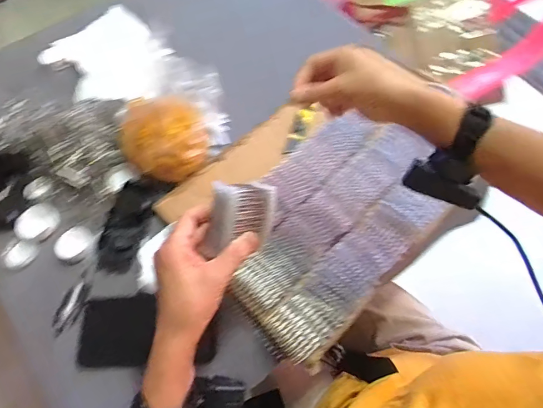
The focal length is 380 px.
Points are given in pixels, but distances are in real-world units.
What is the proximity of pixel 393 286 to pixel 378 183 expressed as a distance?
0.23 m

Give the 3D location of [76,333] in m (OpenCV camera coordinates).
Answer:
(-0.233, 0.155, 0.455)

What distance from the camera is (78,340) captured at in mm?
451

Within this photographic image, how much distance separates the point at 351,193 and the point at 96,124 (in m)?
0.38

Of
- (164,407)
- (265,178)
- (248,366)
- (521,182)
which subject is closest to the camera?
(164,407)

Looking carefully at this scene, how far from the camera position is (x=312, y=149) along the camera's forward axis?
545 millimetres

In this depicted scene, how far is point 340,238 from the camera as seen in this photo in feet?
1.60

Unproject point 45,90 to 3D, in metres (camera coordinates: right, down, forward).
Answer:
(-0.382, -0.191, 0.641)

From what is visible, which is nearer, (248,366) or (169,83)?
(248,366)

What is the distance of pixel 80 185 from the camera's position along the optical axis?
53.6cm

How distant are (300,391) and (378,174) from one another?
0.35 metres

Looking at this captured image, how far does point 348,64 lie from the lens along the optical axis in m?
0.37

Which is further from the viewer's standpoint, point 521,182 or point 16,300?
point 16,300

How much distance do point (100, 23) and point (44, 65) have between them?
0.13 m

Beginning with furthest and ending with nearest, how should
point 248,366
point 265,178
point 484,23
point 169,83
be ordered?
point 484,23
point 169,83
point 265,178
point 248,366

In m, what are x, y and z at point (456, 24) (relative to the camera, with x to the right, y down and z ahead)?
(0.429, -0.418, 0.884)

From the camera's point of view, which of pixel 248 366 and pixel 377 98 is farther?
pixel 248 366

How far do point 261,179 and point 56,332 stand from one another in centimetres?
32.1

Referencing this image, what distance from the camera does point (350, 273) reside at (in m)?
0.47

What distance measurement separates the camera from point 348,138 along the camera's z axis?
559mm

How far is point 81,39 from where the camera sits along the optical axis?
67.8cm

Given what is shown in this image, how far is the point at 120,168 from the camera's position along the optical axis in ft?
1.81

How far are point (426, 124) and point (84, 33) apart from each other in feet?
2.05
